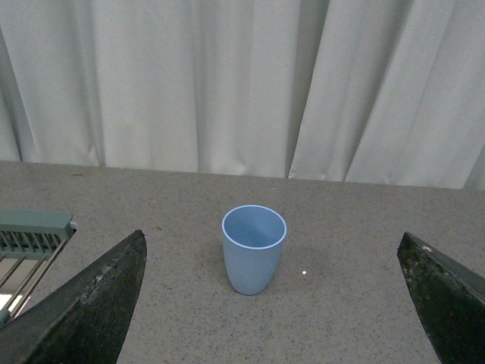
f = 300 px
Question: How far off is the blue cup at pixel (253,249) from whoever took this picture?
Answer: 0.334 m

Question: width of the blue cup at pixel (253,249)?
Answer: 0.070 m

Question: Work out how long the blue cup at pixel (253,249) is.
Answer: 0.118 m

Question: How far into the scene is the green-framed rack at pixel (31,242), counting from the camera?
Answer: 0.476 m

